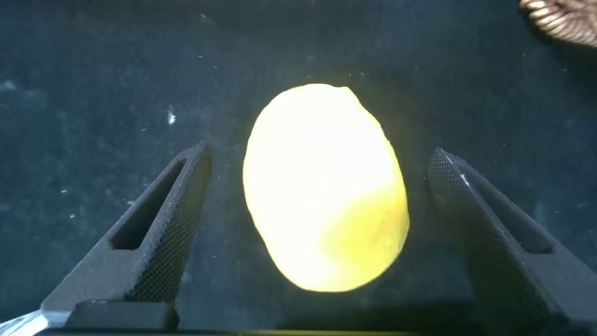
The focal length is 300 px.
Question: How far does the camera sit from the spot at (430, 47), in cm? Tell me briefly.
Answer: The depth of the spot at (430, 47) is 13.6 cm.

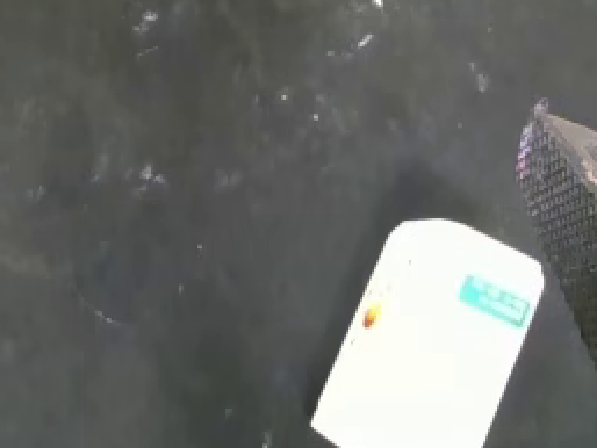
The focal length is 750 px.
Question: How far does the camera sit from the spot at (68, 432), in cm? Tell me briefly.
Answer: The depth of the spot at (68, 432) is 25.0 cm.

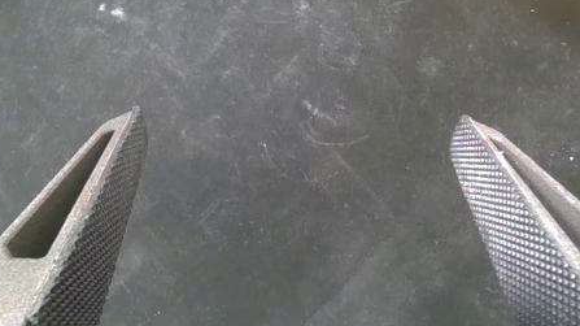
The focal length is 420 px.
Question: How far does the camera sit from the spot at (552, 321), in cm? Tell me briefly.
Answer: The depth of the spot at (552, 321) is 8.4 cm.

